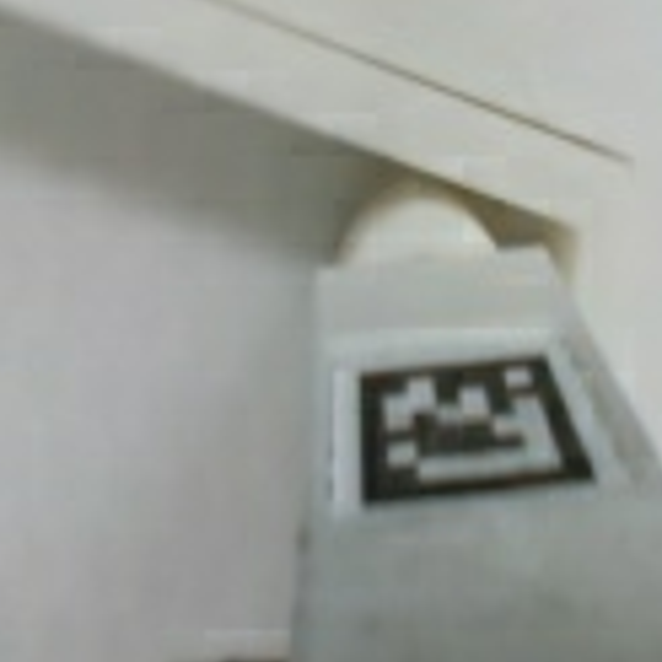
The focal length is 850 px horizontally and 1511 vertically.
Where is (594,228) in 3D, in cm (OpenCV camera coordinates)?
(3.8, -0.8, 12.0)

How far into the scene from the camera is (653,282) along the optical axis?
120 mm

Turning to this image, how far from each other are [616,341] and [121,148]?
3.31 inches

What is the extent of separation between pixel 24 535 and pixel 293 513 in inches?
1.84

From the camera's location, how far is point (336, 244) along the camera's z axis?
14.9cm

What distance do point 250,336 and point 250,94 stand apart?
3.7cm

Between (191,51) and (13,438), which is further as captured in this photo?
(13,438)

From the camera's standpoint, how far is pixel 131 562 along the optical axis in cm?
15.8

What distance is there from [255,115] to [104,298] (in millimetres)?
32

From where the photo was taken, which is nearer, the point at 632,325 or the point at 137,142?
the point at 632,325

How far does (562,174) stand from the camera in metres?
0.12

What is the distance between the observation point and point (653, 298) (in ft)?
0.40

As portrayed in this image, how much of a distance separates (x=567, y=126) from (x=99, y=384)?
0.278 feet

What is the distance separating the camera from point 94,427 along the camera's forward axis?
0.15 m

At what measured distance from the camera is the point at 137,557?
0.516 feet

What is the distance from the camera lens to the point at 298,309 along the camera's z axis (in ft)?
0.50

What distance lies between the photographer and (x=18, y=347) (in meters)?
0.15

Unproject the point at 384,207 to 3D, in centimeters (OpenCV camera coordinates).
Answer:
(0.8, -1.1, 13.0)

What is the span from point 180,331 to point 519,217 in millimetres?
62

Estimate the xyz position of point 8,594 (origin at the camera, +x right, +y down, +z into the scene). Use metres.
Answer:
(-0.056, 0.026, 0.159)
